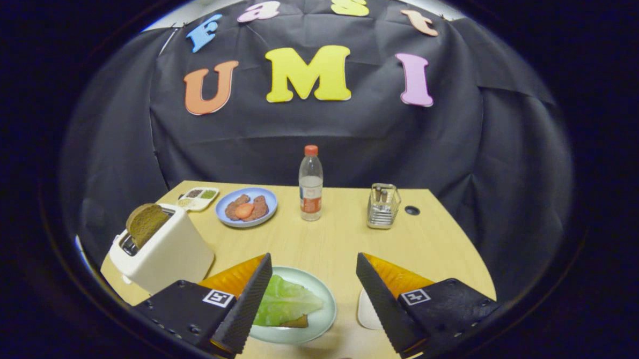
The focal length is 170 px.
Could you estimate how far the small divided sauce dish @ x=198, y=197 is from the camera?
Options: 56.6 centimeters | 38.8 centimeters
56.6 centimeters
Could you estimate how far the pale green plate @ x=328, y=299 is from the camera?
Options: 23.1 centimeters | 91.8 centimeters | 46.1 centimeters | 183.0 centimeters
23.1 centimeters
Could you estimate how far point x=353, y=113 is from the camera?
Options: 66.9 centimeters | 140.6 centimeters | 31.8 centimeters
66.9 centimeters
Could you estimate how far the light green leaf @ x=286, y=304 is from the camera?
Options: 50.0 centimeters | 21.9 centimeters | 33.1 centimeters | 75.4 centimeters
21.9 centimeters
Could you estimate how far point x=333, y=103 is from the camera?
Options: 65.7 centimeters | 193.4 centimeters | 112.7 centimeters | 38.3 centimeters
65.7 centimeters
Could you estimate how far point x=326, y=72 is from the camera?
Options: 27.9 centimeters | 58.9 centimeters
58.9 centimeters
